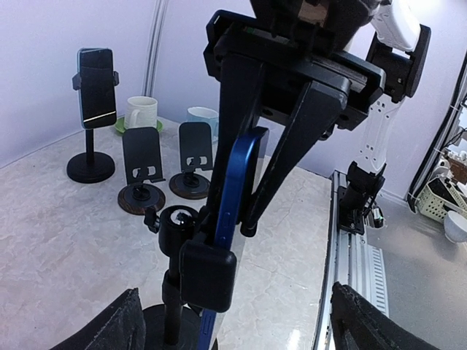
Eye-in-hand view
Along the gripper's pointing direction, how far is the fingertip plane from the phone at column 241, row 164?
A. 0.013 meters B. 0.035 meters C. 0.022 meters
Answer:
B. 0.035 meters
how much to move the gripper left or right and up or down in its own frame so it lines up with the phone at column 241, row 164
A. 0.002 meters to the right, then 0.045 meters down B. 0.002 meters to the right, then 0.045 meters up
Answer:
B. 0.002 meters to the right, then 0.045 meters up
